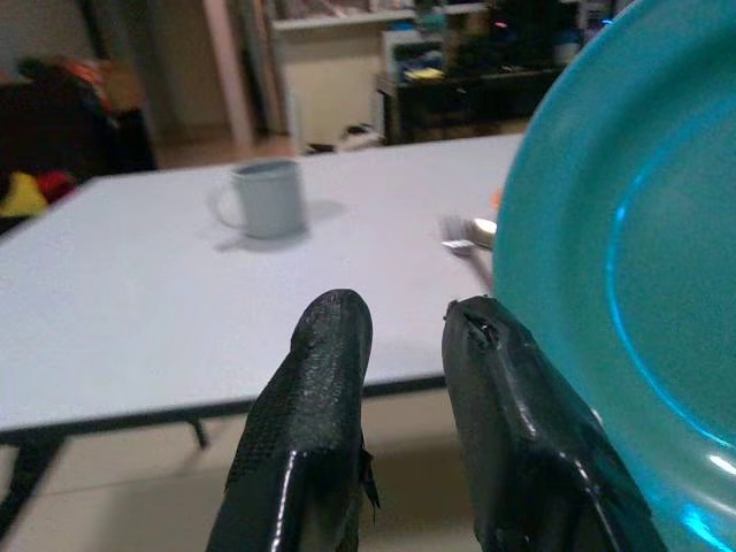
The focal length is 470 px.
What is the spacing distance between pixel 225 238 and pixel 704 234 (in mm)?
488

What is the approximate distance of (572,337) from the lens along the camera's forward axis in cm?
14.8

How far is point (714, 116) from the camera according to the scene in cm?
13.6

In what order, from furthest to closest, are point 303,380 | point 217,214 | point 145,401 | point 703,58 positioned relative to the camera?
1. point 217,214
2. point 145,401
3. point 703,58
4. point 303,380

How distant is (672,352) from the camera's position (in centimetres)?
13.9

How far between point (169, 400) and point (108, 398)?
46 millimetres

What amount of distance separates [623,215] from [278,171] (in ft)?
1.326

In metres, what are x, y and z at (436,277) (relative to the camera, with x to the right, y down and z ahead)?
(0.058, 0.003, 0.415)

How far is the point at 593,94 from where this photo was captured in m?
0.144

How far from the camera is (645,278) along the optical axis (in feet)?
0.469

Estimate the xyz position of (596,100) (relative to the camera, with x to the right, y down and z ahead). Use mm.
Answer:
(70, -54, 144)

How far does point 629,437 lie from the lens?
139 millimetres

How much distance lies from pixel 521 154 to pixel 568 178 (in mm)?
17

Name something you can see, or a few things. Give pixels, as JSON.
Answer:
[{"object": "spoon-like utensil", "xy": [485, 230]}]

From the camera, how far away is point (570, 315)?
0.150 m

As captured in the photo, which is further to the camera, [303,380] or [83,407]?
[83,407]

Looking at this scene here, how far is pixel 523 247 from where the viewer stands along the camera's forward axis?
15.2 cm

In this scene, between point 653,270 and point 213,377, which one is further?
point 213,377
